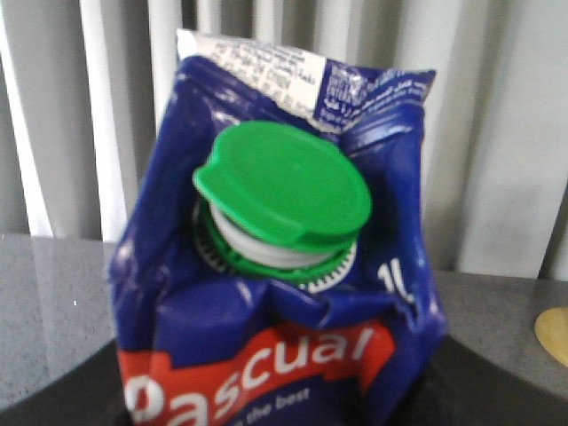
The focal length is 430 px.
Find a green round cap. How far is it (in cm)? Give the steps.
Pixel: (280, 181)
Edges: (215, 141), (358, 231)
Size in pixels = √((358 - 215)² + (231 - 141)²) = 169 px
True size ≈ 2.7 cm
Distance = focal length · true size / size in pixels = 430 · 2.7 / 169 = 6.9 cm
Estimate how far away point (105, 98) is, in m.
0.550
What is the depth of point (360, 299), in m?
0.066
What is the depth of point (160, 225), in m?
0.064
